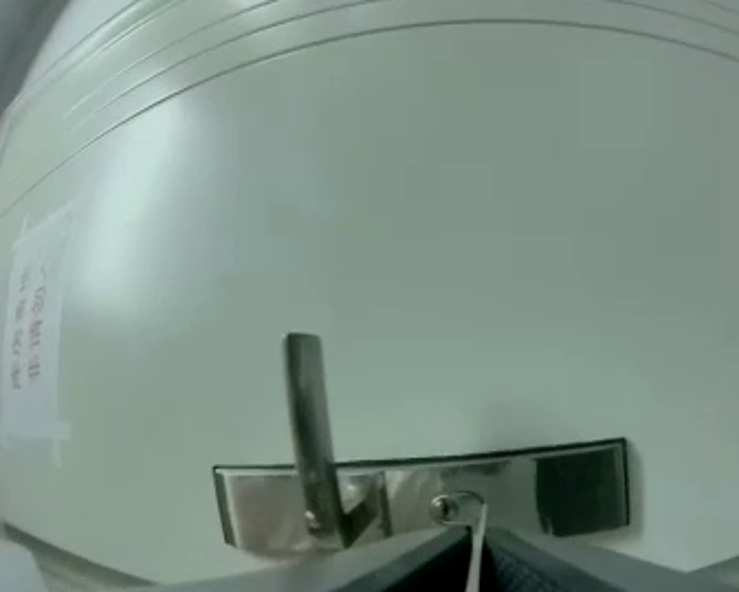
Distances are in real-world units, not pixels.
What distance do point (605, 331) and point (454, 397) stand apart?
0.127 m

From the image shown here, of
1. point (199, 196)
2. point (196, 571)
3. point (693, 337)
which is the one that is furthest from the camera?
point (199, 196)

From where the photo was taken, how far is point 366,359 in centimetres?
25.1

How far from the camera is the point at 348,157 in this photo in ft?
0.997

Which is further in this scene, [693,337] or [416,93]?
[416,93]

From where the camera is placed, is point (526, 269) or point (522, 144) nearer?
point (526, 269)

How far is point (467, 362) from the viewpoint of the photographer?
8.97 inches

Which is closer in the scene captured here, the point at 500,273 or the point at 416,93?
the point at 500,273

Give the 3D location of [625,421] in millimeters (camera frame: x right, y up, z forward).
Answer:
(184, -88, 180)

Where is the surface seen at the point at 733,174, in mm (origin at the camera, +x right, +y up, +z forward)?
(337, 147, 198)

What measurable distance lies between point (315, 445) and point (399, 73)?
0.341 metres

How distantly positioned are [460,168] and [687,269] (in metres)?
0.211

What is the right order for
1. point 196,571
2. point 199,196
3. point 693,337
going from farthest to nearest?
point 199,196, point 196,571, point 693,337

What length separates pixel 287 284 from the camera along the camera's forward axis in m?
0.287

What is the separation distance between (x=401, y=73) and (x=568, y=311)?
11.13 inches

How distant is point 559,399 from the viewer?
20.0cm

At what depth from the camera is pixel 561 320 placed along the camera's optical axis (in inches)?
8.46

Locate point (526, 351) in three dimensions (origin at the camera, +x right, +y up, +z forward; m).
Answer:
(0.112, -0.038, 0.217)

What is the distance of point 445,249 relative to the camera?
0.837 feet

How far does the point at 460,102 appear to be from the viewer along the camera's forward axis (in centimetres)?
29.1

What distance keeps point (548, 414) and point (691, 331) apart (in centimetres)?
14.3

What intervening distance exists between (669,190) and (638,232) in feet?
0.199

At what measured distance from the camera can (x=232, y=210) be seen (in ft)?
1.069
